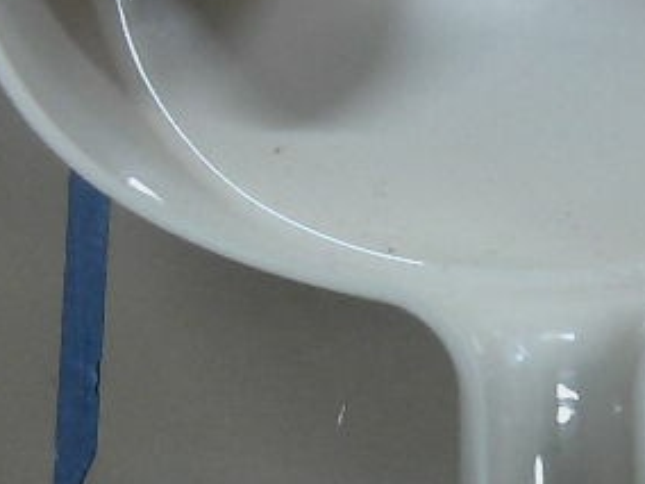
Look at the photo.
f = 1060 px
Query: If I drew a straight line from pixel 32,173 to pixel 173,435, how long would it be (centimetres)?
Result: I'd say 7.0 centimetres.
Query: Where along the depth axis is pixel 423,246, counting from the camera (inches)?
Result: I'd say 8.6 inches.
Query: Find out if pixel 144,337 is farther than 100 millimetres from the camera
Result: yes
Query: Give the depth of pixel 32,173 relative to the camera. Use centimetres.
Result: Depth: 26.6 centimetres.
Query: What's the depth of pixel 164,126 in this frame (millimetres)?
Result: Depth: 235 millimetres.
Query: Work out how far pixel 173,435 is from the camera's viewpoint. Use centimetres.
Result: Its depth is about 25.4 centimetres.
